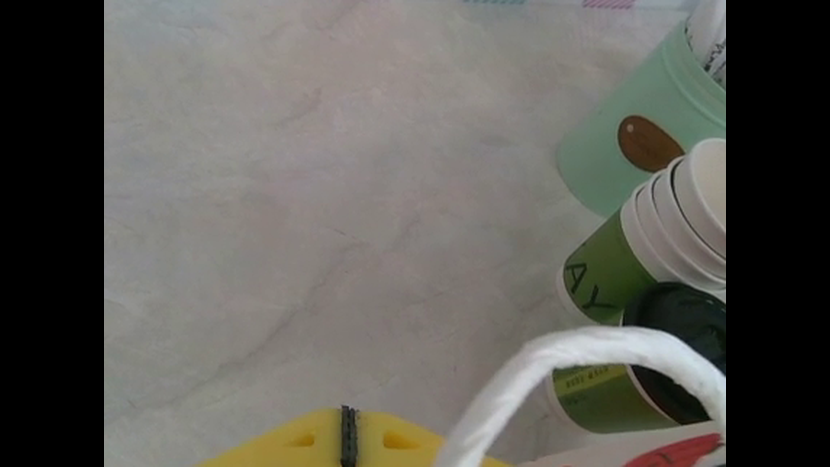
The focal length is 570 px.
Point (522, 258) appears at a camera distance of 48.7 cm.
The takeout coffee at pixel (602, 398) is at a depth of 38.1 cm.
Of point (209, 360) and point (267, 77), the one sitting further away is point (267, 77).
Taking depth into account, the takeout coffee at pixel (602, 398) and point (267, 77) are 35.2 cm apart.
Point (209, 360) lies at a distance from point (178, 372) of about 2.0 cm.
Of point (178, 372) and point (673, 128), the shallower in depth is point (178, 372).
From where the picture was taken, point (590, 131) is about 52.7 cm away.
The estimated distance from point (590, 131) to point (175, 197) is 35.9 cm.
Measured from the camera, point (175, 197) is 38.6 cm away.
